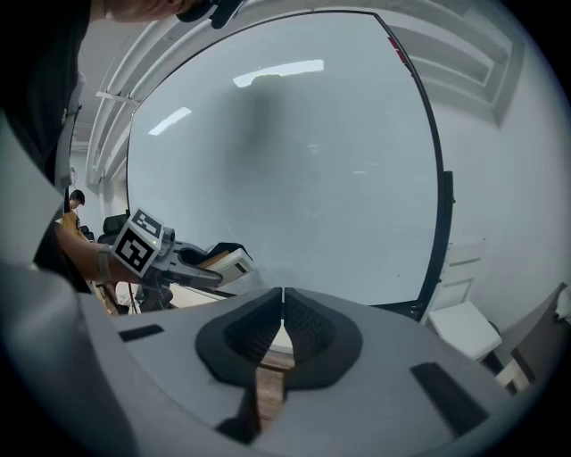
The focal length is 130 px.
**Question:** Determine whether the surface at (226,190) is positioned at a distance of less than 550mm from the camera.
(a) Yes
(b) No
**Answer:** a

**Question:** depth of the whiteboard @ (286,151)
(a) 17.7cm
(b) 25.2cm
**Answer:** b

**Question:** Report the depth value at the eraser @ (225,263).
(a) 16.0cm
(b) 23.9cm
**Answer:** b

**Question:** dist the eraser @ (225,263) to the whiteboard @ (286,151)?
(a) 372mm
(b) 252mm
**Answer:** b

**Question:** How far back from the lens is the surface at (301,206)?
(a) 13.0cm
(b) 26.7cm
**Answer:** b

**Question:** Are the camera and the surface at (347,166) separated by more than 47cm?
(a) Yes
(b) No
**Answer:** b

